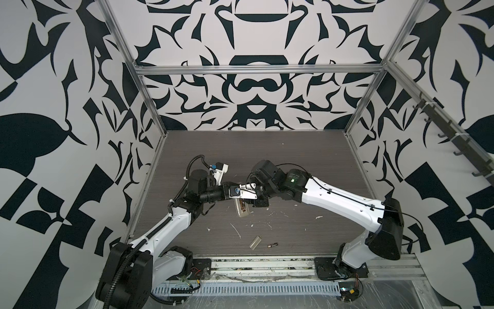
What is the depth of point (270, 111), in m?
1.166
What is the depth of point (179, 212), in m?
0.573
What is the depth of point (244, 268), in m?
0.765
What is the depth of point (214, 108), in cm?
113.3
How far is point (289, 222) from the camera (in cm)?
87.8
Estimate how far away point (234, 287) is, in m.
0.721
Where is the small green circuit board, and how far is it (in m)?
(349, 291), 0.714 m
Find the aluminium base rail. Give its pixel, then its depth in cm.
(239, 268), 76.5 cm
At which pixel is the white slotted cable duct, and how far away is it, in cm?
(176, 287), 73.8 cm
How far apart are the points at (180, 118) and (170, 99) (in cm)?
13.6
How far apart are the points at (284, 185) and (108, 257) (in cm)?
43.5
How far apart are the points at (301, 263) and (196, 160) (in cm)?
58.0
